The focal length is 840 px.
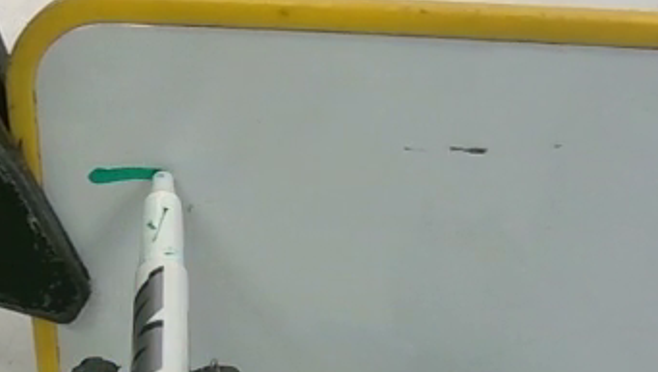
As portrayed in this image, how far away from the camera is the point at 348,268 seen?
0.635ft

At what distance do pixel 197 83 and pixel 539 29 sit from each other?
65mm

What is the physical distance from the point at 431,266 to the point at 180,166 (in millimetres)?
61

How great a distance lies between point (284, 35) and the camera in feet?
0.55

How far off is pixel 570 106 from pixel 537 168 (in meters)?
0.01

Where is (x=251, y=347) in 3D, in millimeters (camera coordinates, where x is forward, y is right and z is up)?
(203, -19, -40)

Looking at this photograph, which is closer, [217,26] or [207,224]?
[217,26]

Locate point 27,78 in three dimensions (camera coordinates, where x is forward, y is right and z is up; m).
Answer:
(0.164, -0.061, 0.022)

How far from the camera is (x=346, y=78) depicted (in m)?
0.17

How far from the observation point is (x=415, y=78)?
173mm

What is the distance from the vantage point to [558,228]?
0.627 ft

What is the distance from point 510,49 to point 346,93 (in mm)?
32

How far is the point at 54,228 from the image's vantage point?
0.18 meters

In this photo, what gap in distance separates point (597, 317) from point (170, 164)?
104mm

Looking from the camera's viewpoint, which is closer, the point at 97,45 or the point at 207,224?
the point at 97,45

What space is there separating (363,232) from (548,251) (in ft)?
0.13

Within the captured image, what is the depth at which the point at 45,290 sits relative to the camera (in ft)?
0.60

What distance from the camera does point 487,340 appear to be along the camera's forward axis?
0.21 metres

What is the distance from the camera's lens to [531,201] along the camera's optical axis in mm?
188

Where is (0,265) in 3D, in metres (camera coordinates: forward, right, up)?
(0.175, -0.072, -0.017)
